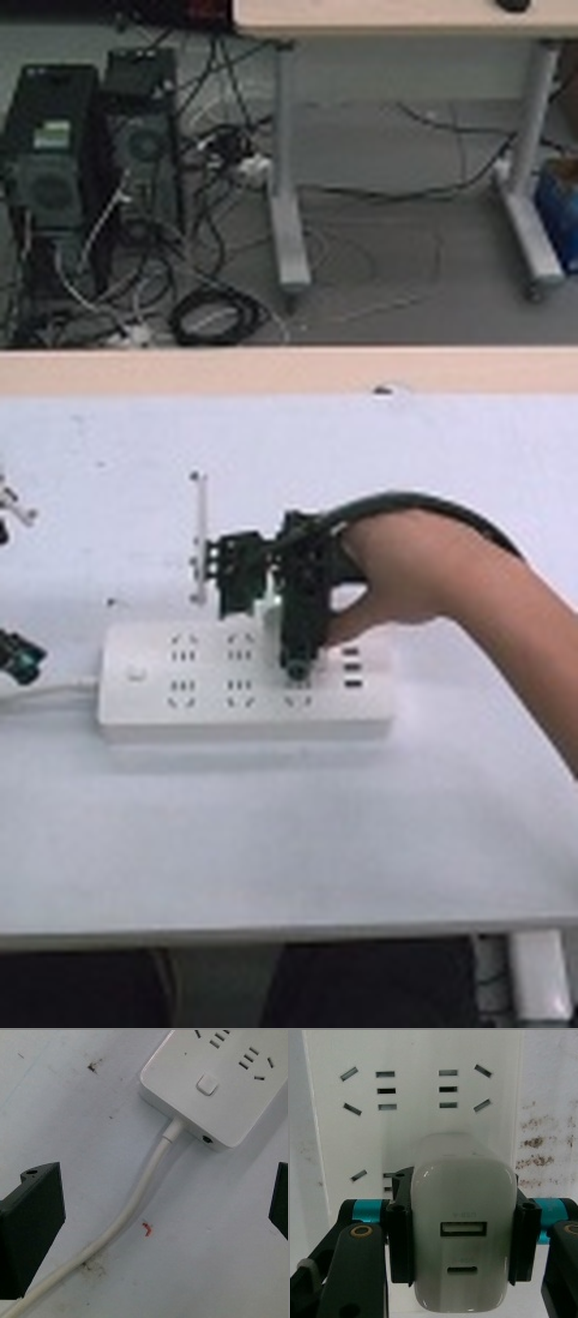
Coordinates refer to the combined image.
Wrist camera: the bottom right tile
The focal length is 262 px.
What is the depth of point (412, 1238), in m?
0.080
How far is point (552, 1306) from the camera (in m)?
0.069
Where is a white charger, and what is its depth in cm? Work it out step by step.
Pixel: (462, 1210)
Endpoints: (412, 1222), (512, 1222)
Apparent span = 512 - 412 = 100 px
Actual span ≈ 2.9 cm
Distance = focal length × actual span / apparent span = 262 × 2.9 / 100 = 7.6 cm
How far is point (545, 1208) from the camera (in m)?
0.085
